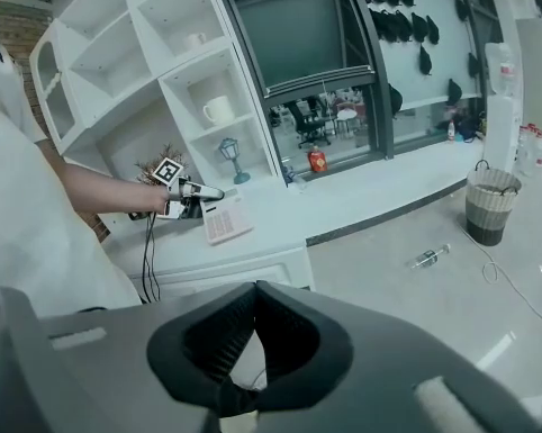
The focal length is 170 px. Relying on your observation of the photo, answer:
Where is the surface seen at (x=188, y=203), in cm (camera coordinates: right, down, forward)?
(-22.7, -3.5, 43.2)

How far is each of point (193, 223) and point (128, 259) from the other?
27.5cm

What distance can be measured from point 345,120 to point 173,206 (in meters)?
1.395

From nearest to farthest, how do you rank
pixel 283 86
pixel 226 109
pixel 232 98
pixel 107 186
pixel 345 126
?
pixel 107 186, pixel 226 109, pixel 232 98, pixel 283 86, pixel 345 126

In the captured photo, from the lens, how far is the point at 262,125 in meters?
0.535

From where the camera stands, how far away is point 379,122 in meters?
1.120

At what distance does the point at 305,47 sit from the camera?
83.7 centimetres

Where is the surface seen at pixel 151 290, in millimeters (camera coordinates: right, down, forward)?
(-364, 237, 433)

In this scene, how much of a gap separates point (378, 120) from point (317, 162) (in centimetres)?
62.9

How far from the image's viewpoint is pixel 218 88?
68.3cm

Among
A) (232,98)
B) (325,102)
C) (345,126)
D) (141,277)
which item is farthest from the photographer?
(345,126)

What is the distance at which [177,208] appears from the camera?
39.5 centimetres

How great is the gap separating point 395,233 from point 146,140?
1753mm

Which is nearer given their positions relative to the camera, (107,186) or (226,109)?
(107,186)

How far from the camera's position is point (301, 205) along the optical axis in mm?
1147

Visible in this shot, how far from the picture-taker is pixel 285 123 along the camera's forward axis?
1141mm

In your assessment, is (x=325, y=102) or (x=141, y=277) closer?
(x=141, y=277)

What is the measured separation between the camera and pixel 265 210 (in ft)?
1.548

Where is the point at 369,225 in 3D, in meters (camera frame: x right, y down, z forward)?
(0.768, 0.078, 1.239)

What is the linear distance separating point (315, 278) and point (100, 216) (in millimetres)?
1366

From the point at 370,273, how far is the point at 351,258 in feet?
0.563

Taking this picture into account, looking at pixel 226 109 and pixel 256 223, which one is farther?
pixel 226 109

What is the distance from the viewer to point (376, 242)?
1.137 m
